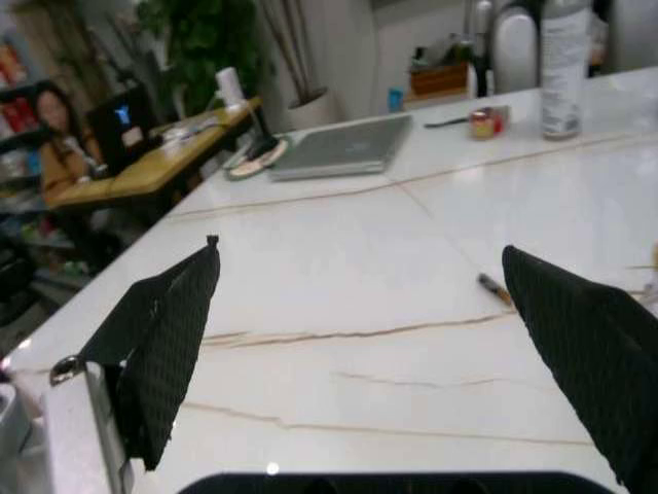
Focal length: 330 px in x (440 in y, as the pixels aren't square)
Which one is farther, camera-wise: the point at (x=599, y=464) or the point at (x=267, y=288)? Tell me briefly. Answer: The point at (x=267, y=288) is the more distant one.
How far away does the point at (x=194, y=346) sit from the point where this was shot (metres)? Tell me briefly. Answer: Somewhere near 0.101 m.
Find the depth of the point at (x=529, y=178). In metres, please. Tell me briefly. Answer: Maybe 0.483 m.
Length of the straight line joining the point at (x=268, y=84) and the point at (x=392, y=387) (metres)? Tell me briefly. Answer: approx 3.043 m
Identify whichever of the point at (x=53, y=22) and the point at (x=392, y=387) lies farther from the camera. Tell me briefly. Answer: That would be the point at (x=53, y=22).
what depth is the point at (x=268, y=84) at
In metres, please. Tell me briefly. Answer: Its depth is about 3.052 m.
